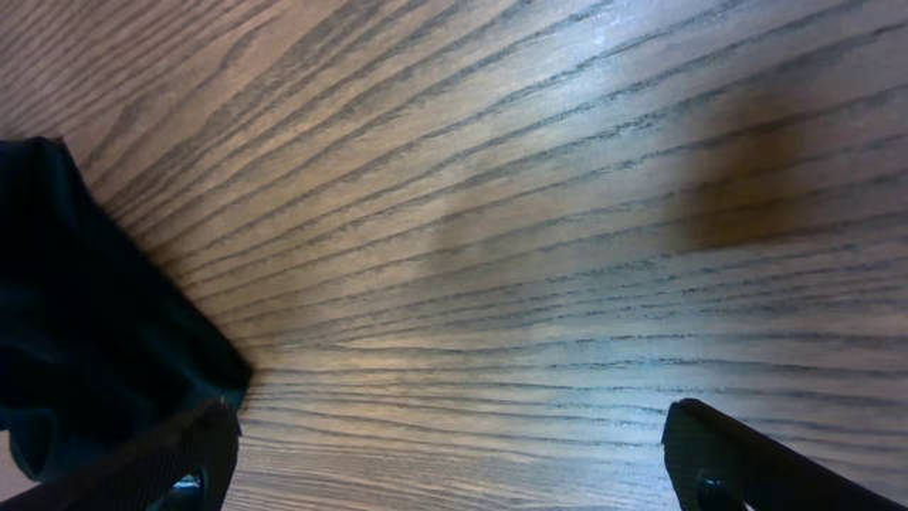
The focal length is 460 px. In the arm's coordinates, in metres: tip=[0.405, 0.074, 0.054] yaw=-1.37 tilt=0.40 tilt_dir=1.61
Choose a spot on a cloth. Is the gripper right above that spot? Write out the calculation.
Cloth: pixel (115, 355)
Where the gripper would land: (525, 298)
Error right in the picture ~ -0.183 m
Error up in the picture ~ -0.055 m
Picture right, in the arm's axes = (cos(yaw), sin(yaw)) = (cos(-1.37), sin(-1.37)) = (0.199, -0.980)
Picture up, in the arm's axes = (-sin(yaw), cos(yaw)) = (0.980, 0.199)
Move = error right * picture right + error up * picture up = -0.183 * (0.199, -0.980) + (-0.055) * (0.980, 0.199) = (-0.090, 0.168) m
Target = tip + move = (0.405, 0.074) + (-0.090, 0.168) = (0.315, 0.242) m
Length of the move = sqrt((-0.090)**2 + 0.168**2) = 0.191 m
Lined up (within 0.02 m)? 0.191 >= 0.02, so no
